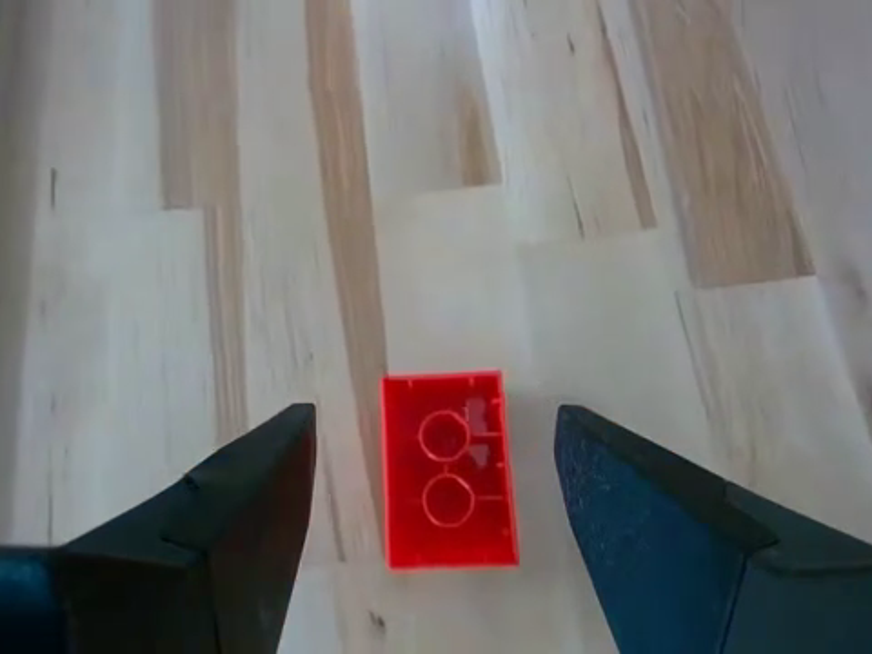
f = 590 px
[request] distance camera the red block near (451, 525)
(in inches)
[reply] The red block near (451, 525) sits 5.7in from the camera.
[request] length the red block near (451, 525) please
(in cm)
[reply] The span of the red block near (451, 525) along its longest direction is 4.8cm.
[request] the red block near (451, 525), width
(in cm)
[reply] To grasp the red block near (451, 525), the gripper must open about 3.2cm.
